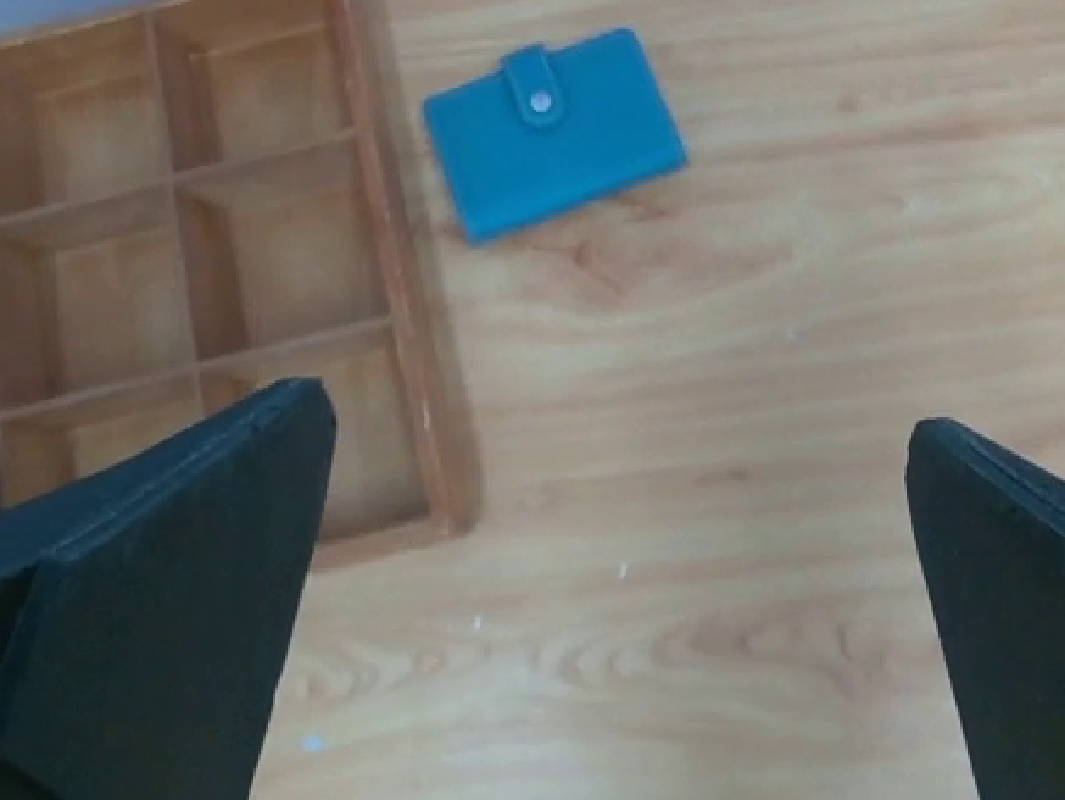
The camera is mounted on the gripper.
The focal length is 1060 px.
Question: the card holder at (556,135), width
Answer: 10.4 centimetres

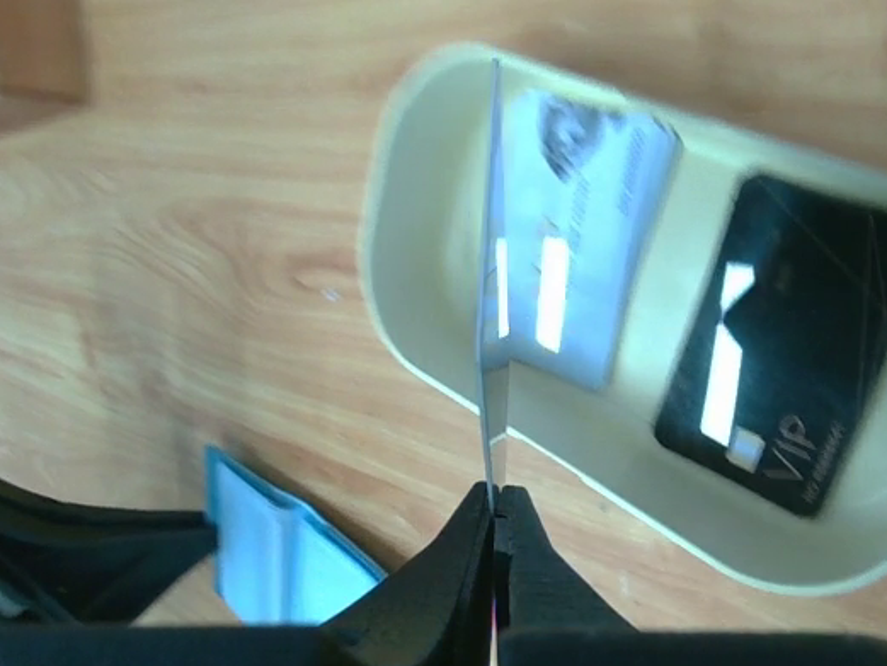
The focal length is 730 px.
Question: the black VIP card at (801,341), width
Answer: 5.2 centimetres

